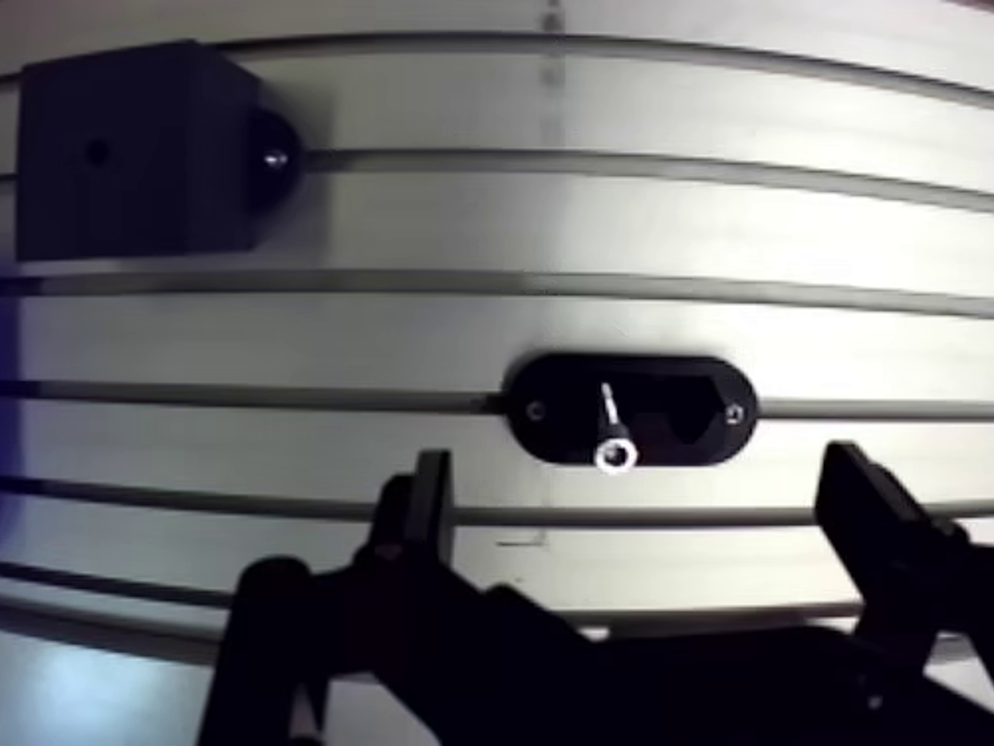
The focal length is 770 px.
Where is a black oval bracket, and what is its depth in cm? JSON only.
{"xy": [679, 403], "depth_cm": 29.6}
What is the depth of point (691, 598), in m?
0.332
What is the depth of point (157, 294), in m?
0.309
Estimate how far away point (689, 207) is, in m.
0.300
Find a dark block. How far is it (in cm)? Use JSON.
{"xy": [133, 112], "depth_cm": 22.6}
